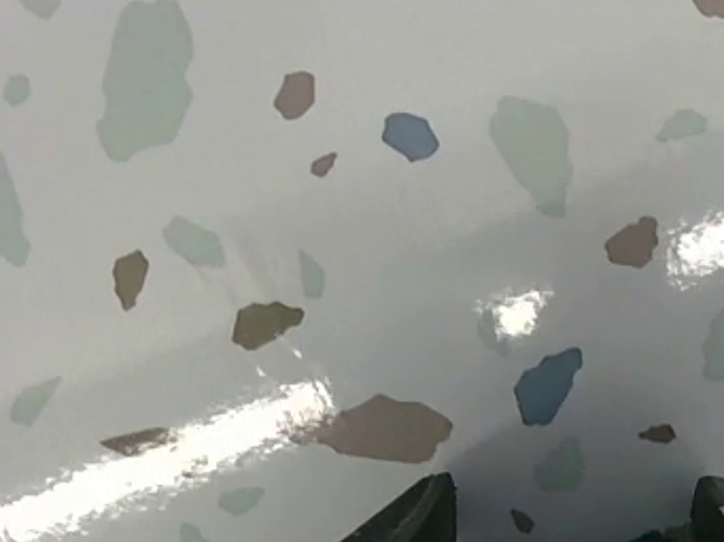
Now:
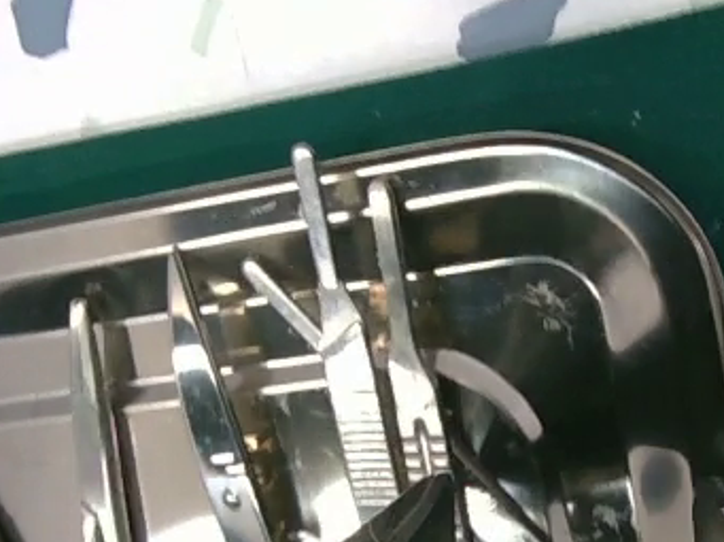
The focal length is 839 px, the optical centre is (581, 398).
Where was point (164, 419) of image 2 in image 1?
out of view
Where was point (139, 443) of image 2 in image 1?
out of view
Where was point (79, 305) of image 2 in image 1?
out of view
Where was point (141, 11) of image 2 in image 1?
out of view
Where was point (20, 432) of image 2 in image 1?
out of view
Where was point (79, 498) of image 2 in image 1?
out of view
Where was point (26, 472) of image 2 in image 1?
out of view
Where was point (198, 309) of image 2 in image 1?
out of view
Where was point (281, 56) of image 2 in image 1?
out of view
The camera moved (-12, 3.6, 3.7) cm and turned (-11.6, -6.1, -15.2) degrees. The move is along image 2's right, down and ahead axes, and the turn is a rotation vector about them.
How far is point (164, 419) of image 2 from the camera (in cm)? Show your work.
Match in image 1: out of view, so can't triangulate
Depth ≈ 16.9 cm
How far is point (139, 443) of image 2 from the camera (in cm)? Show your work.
Match in image 1: out of view, so can't triangulate
Depth ≈ 17.2 cm
